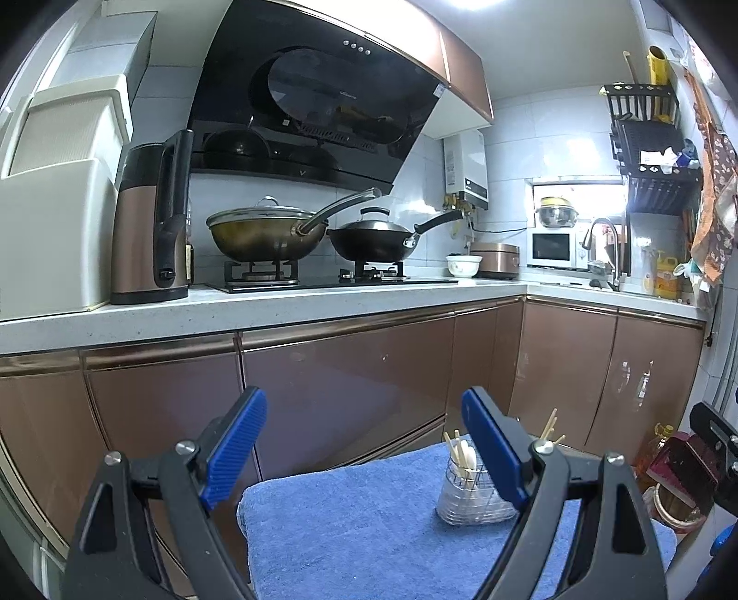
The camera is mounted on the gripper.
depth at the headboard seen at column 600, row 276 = no headboard visible
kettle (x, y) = column 152, row 222
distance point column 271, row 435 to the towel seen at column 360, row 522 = 21.6 cm
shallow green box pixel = not in view
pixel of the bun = bun not found
